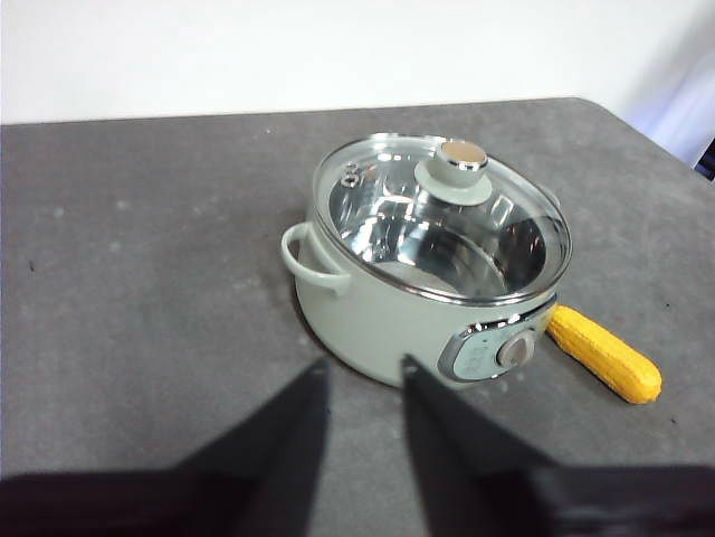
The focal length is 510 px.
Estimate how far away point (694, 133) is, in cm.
149.6
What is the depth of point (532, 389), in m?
0.504
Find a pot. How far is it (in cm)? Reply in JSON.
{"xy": [432, 257], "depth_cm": 57.8}
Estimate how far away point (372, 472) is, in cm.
41.1
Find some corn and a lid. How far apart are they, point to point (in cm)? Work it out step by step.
Corn: at (629, 374), depth ≈ 49.1 cm
Lid: at (403, 218), depth ≈ 55.5 cm
Offset in the image plane ≈ 26.3 cm
Depth offset = 55.5 - 49.1 = 6.4 cm
Total distance = sqrt(offset in the image plane^2 + depth offset^2) = sqrt(26.3^2 + 6.4^2) = 27.1 cm
